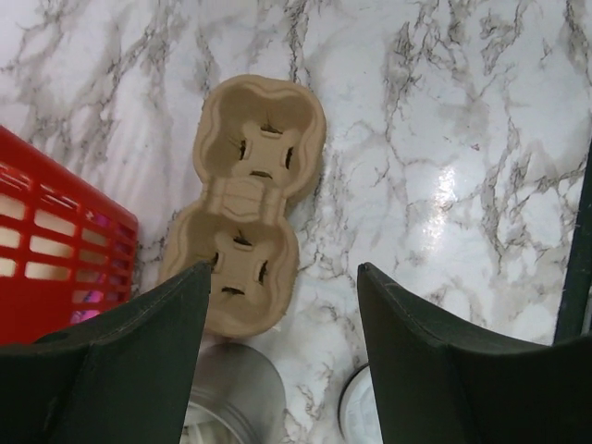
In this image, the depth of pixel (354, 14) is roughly 38.9 centimeters.
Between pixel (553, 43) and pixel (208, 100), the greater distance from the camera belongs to pixel (553, 43).
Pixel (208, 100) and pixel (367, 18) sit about 20.7 centimeters from each other.
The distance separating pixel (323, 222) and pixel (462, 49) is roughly 23.6 centimeters.
